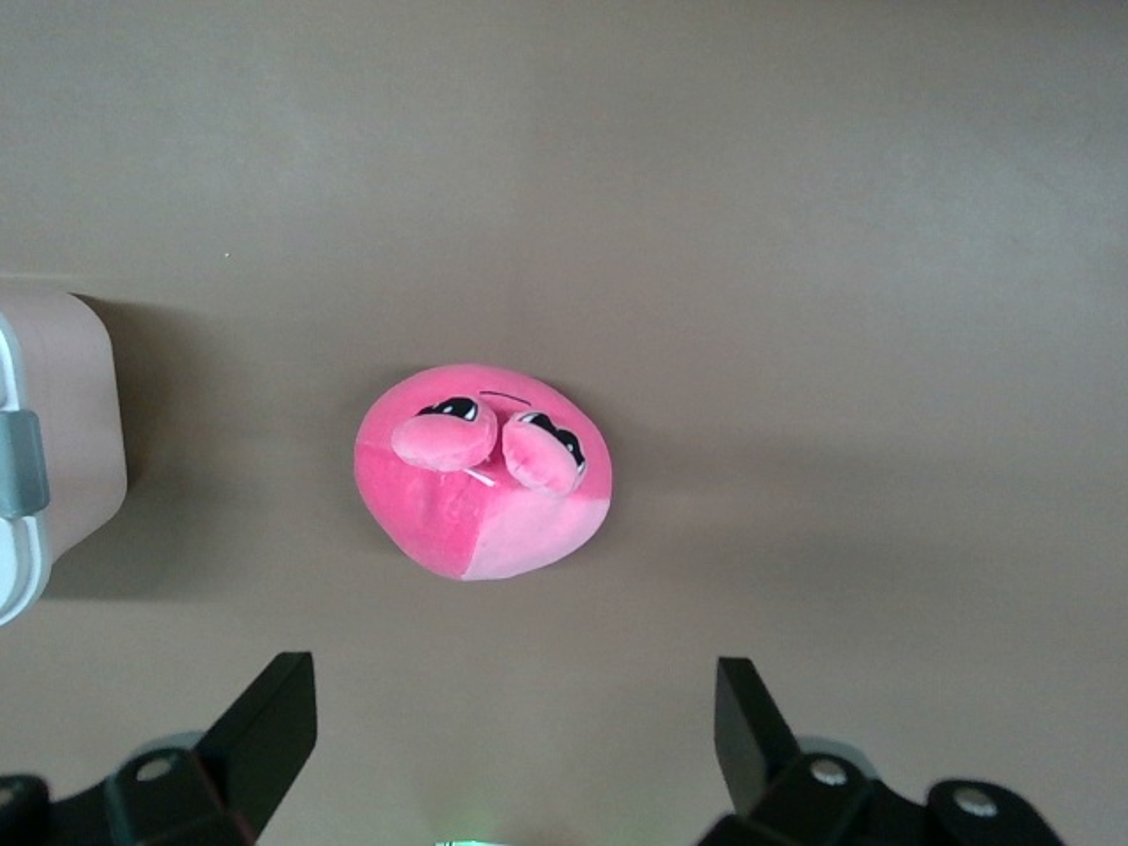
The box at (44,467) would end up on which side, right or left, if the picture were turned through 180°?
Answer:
right
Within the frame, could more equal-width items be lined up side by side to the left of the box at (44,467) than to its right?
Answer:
no
